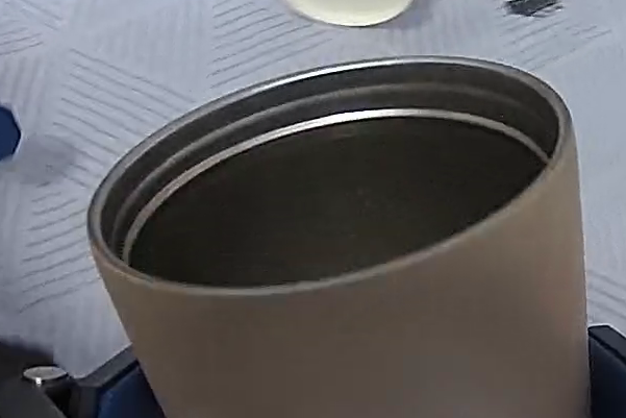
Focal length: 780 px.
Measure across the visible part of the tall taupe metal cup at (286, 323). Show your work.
True span ≈ 6.1 cm
Opposite edges: (126, 329), (585, 312)
Apparent span = √((585 − 126)² + (329 − 312)²) = 459 px
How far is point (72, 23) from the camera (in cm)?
27.7
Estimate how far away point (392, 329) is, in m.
0.085
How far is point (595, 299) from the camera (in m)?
0.248
